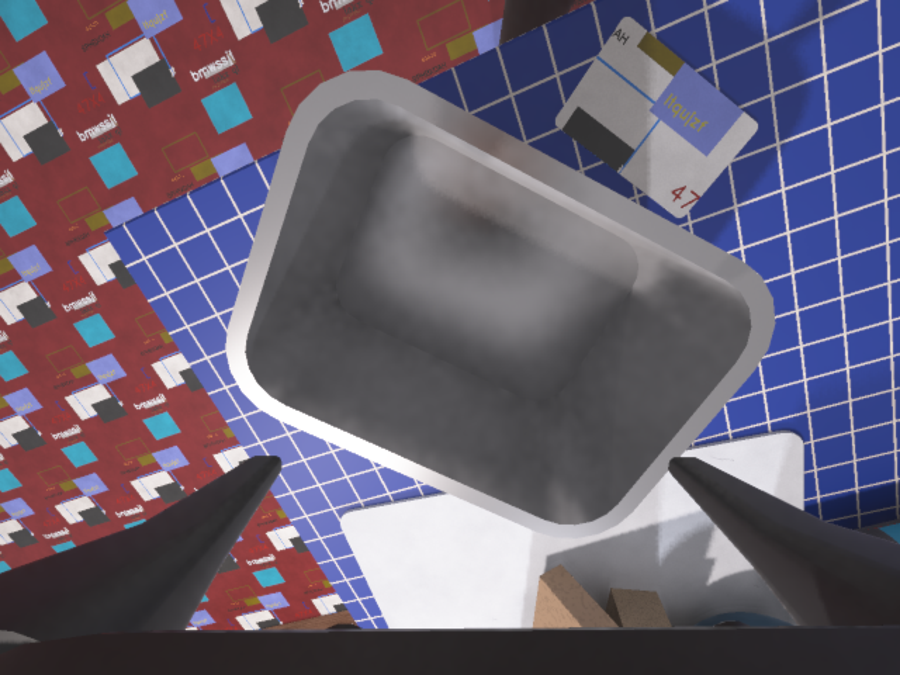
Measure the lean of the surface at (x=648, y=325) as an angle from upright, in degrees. 0°
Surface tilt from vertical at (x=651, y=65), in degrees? 90°
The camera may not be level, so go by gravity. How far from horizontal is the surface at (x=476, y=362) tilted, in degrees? 0°
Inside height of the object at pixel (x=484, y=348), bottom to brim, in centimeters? 10.0 cm
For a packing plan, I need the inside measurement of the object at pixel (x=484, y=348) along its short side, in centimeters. 10.9 cm
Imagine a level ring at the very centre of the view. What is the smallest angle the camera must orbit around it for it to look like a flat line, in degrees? 69°
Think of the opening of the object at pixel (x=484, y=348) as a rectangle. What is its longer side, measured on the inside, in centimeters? 15.2 cm
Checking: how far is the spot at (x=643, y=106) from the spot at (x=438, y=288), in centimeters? 13.8 cm
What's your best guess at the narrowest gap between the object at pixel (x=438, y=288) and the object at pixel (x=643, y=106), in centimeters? 1.8 cm
